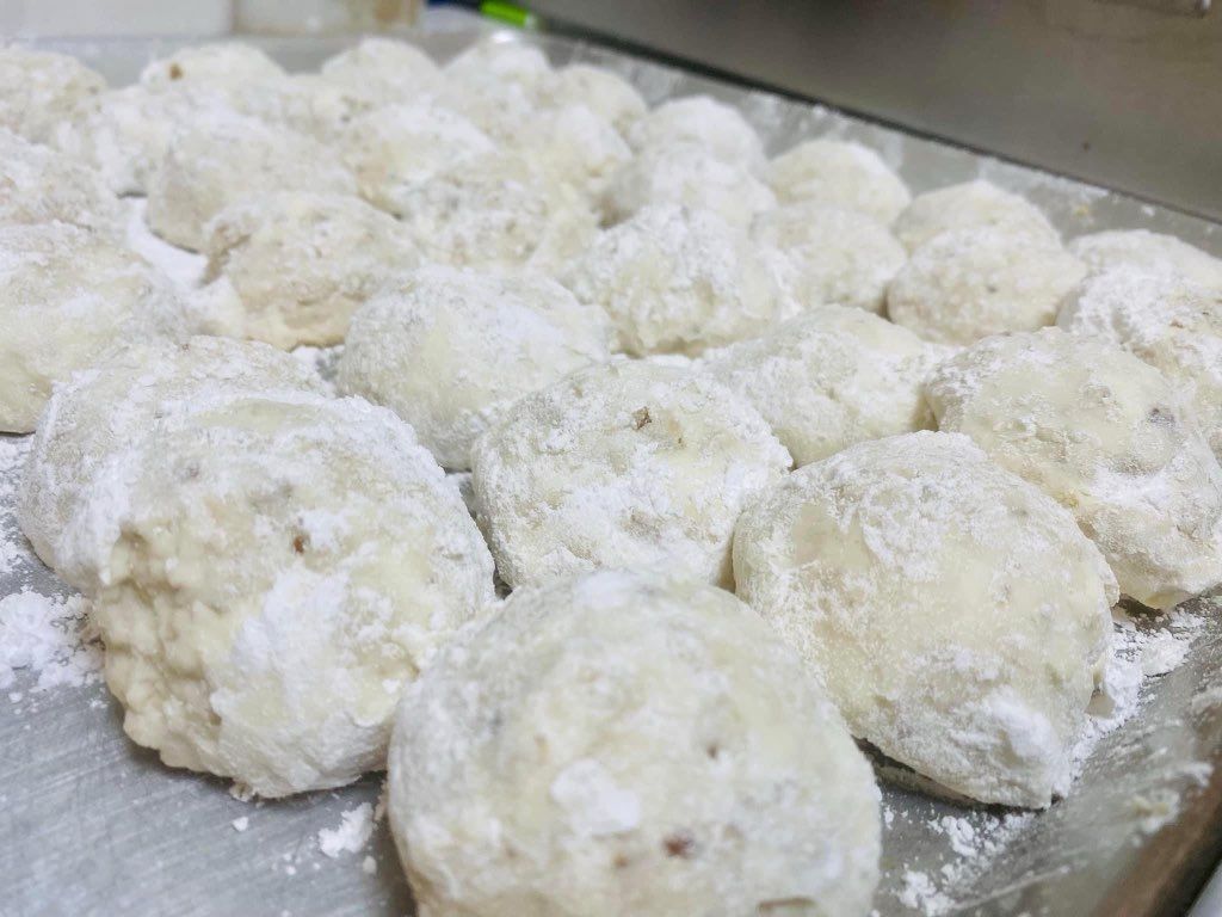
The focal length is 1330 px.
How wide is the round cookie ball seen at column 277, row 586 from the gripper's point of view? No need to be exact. 4 centimeters
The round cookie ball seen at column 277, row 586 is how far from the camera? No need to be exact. 14 centimeters
